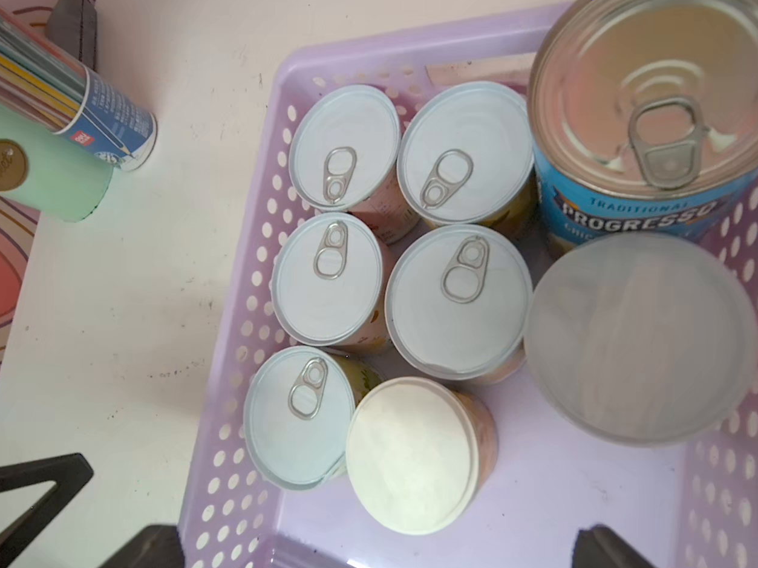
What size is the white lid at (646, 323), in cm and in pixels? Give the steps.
Real size ≈ 7.5 cm
Edge pixels: (620, 441), (666, 235)
Size in pixels = √((666 − 620)² + (441 − 235)²) = 211 px
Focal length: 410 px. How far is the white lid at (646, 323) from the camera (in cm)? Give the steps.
Distance = focal length × real size / size in pixels = 410 × 7.5 / 211 = 14.6 cm
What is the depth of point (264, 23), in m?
0.395
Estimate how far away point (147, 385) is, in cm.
37.6
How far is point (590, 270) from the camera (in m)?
0.165
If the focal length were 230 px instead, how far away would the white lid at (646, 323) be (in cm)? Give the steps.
Distance = focal length × real size / size in pixels = 230 × 7.5 / 211 = 8.2 cm
